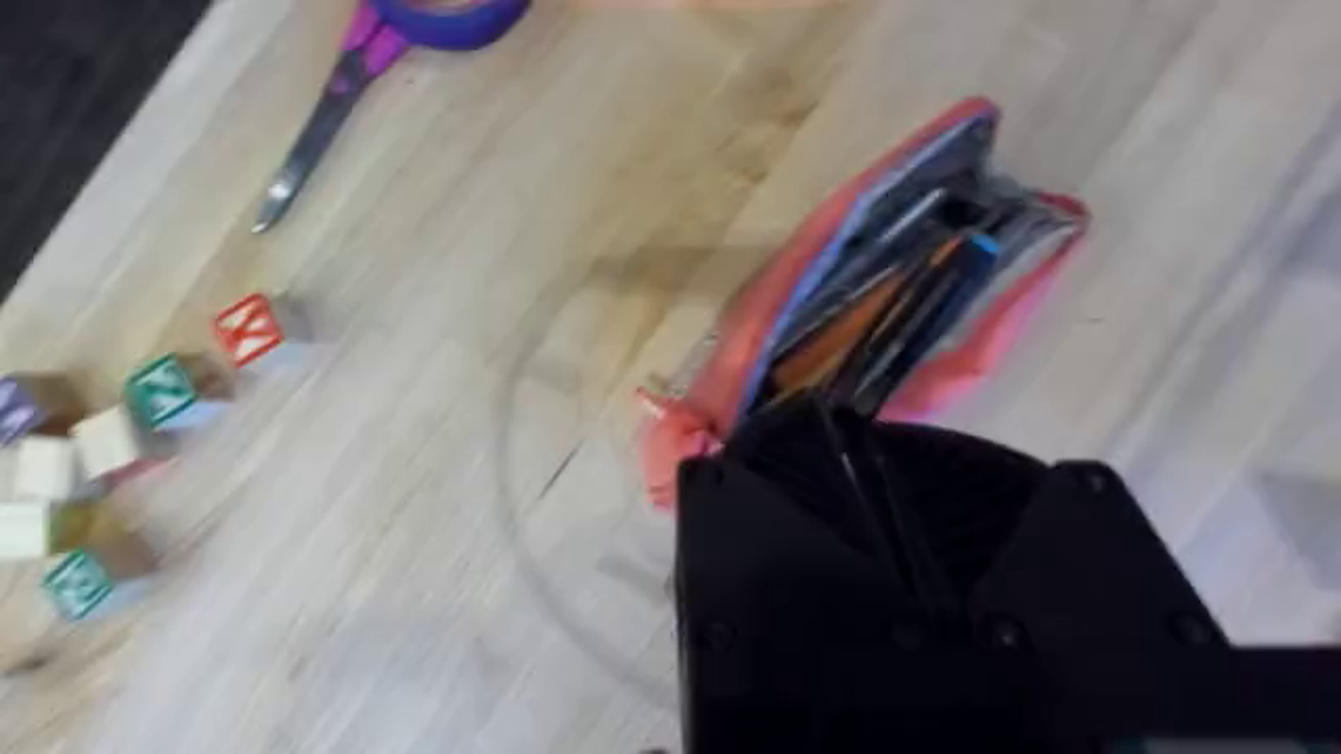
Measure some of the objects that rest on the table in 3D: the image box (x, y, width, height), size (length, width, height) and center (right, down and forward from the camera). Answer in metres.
wooden letter block: [214, 293, 92, 78]; [0.034, 0.033, 0.031]; [-0.213, -0.022, 0.403] m
wooden letter block: [126, 354, 100, 77]; [0.041, 0.033, 0.030]; [-0.260, 0.011, 0.404] m
wooden letter block: [44, 511, 111, 111]; [0.051, 0.037, 0.030]; [-0.303, 0.100, 0.401] m

